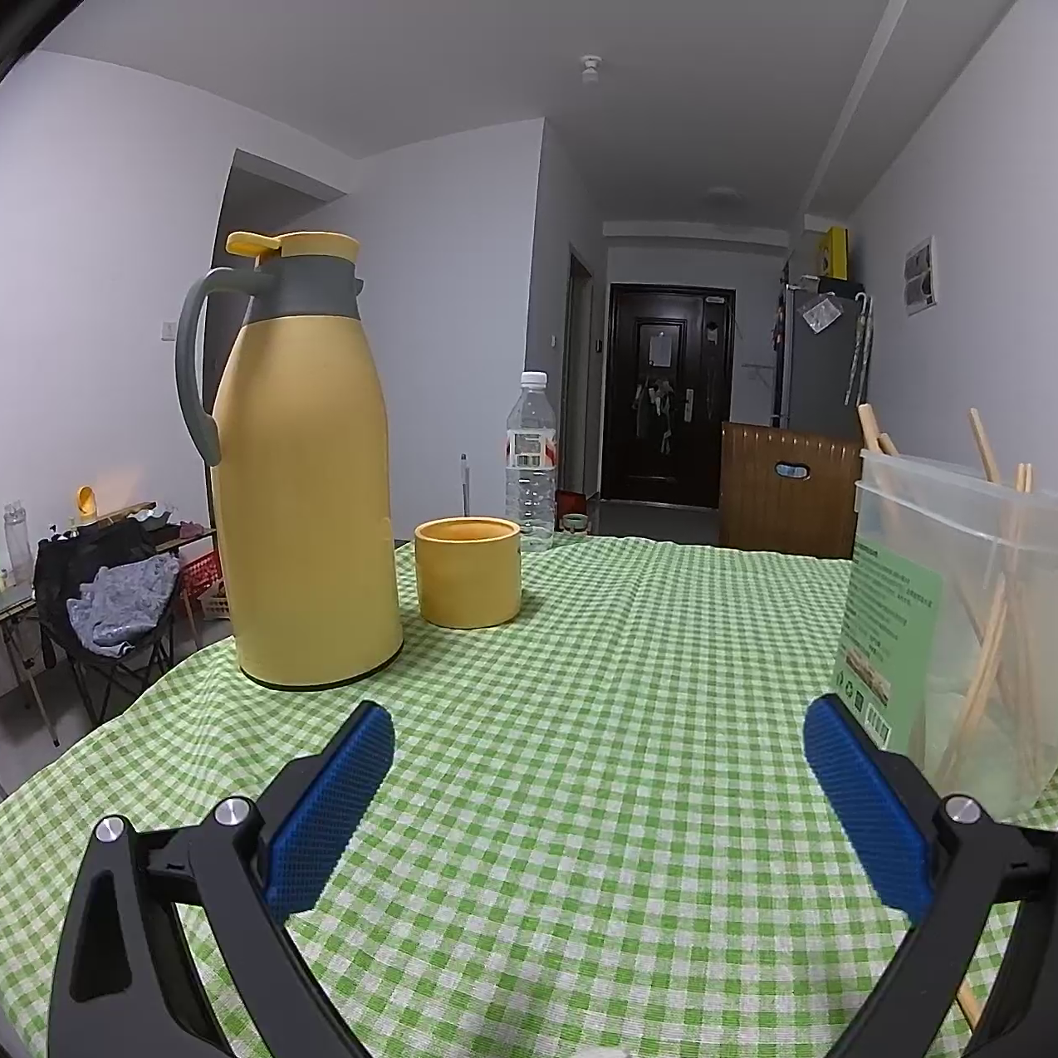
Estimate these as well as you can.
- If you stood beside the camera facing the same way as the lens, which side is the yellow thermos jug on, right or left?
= left
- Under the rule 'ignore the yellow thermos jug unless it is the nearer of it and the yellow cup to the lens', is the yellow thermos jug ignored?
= no
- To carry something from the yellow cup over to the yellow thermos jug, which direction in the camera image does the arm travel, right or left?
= left
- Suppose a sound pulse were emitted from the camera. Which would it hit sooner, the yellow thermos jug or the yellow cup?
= the yellow thermos jug
